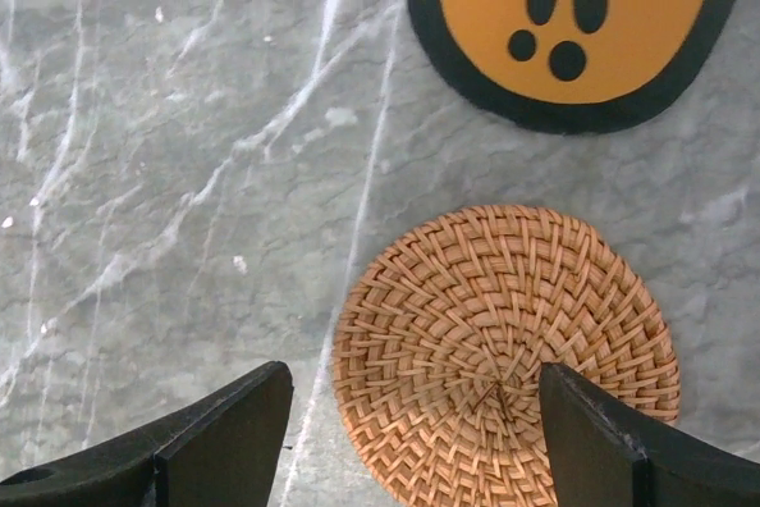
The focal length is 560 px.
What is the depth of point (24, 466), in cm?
20.2
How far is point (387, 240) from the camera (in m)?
0.161
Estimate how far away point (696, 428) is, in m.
0.155
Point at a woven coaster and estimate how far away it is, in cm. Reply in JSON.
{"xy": [507, 364], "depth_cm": 15.6}
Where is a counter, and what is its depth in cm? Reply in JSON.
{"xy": [114, 155], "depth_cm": 17.2}
